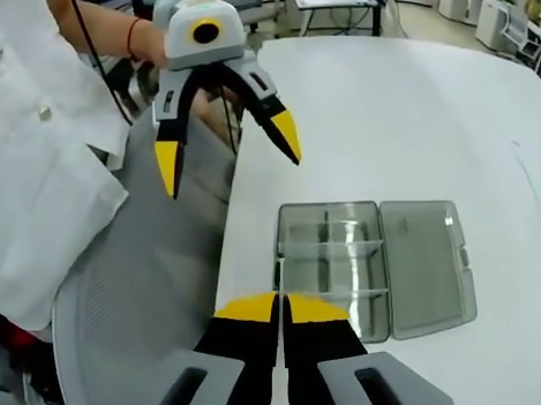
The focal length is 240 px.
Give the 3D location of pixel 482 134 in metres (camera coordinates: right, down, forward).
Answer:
(0.433, -0.131, 0.343)

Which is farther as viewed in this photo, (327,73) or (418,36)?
(418,36)

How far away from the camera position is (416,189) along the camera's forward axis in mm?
318

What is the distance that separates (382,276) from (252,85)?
24.2cm

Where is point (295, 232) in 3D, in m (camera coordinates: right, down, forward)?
(0.033, 0.040, 0.318)

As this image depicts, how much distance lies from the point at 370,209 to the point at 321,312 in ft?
0.70

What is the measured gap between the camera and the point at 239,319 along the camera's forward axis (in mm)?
84

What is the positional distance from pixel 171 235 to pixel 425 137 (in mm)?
439

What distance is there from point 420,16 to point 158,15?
438.4cm

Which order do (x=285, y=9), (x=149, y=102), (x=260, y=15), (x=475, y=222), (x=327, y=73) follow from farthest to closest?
(x=285, y=9) > (x=260, y=15) > (x=149, y=102) > (x=327, y=73) > (x=475, y=222)

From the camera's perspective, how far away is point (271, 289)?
28.6cm

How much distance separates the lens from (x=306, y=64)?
0.54 meters

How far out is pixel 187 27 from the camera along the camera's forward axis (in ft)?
0.51

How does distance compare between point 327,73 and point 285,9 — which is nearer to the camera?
point 327,73

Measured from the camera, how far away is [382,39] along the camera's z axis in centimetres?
58.3

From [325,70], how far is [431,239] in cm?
45.0

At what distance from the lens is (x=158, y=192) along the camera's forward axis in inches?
11.40

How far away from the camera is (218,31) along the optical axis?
0.558ft

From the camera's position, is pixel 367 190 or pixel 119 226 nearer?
pixel 119 226

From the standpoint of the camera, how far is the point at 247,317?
0.09 meters

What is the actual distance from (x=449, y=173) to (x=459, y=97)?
0.27 metres

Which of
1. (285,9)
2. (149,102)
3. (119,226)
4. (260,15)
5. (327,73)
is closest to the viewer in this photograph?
(119,226)

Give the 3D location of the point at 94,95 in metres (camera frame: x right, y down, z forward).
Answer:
(-0.204, -0.117, 0.205)
